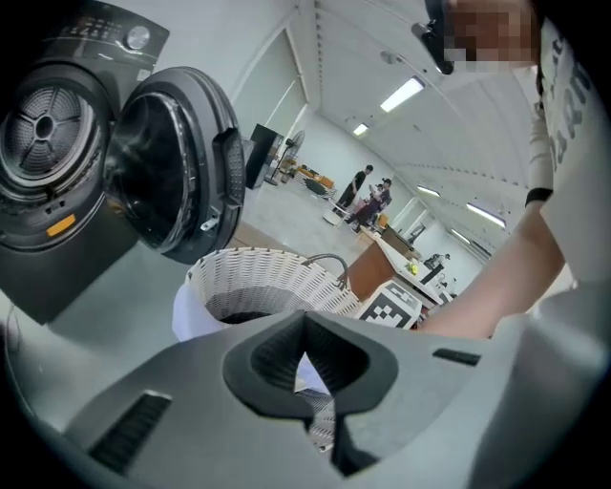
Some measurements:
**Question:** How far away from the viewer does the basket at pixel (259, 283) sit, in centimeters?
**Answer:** About 39.1cm

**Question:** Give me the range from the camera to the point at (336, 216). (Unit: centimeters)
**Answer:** About 330.4cm

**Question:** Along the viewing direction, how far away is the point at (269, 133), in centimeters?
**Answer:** About 194.5cm

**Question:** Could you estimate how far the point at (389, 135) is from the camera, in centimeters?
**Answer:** About 314.1cm

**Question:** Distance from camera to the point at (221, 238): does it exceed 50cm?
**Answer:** No

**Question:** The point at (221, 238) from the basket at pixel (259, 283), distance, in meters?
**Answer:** About 0.181m

